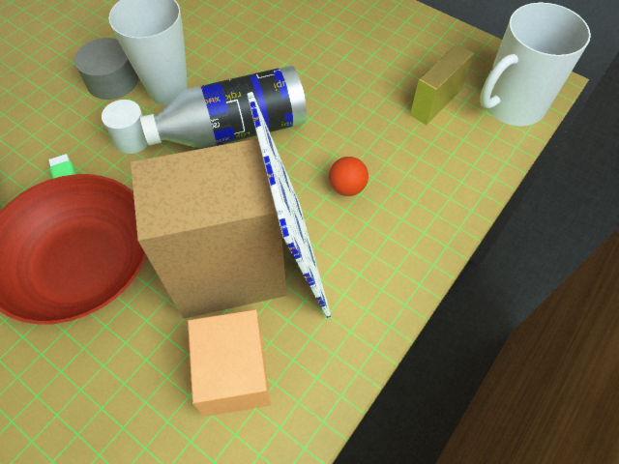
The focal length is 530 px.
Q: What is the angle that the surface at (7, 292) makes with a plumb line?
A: approximately 41°
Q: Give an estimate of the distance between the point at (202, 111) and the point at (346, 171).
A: approximately 15.4 cm
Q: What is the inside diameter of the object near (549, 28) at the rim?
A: approximately 7.5 cm
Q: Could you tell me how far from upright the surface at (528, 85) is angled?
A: approximately 1°
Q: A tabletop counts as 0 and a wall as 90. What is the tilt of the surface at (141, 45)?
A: approximately 86°
